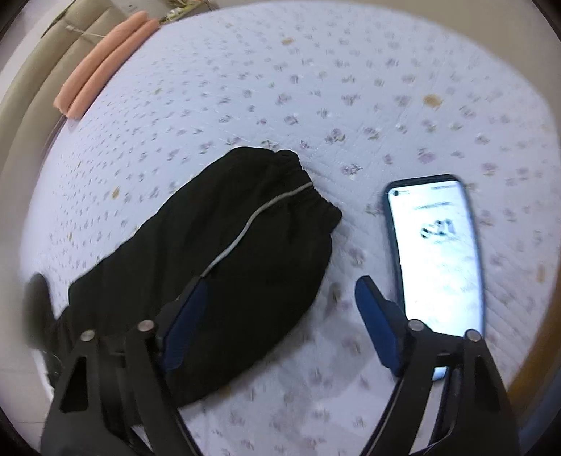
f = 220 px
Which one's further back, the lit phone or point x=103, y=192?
point x=103, y=192
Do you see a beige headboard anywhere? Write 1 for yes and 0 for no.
0
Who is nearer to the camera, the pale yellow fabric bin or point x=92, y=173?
can't see any pale yellow fabric bin
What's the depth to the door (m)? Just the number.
not in this picture
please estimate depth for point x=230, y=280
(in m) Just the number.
0.153
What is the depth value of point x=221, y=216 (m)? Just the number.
0.170
